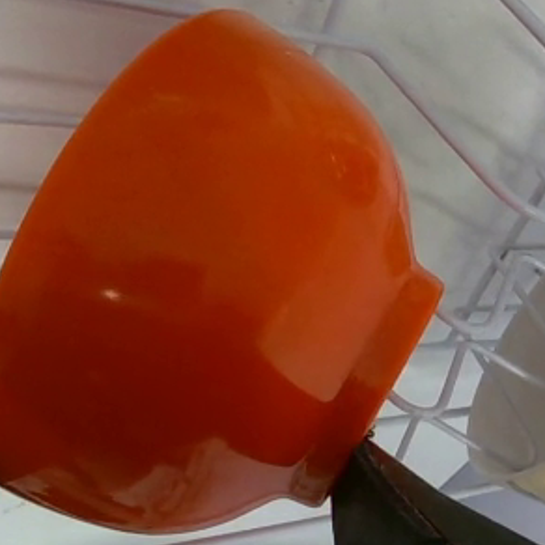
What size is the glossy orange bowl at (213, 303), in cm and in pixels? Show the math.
Real size ~ 8.9 cm
Edge pixels: (84, 519), (333, 79)
Size in pixels = sqrt((333 - 84)**2 + (519 - 79)**2) = 506 px
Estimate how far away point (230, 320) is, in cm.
11.5
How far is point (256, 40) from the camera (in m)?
0.118
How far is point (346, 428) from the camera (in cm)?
13.7
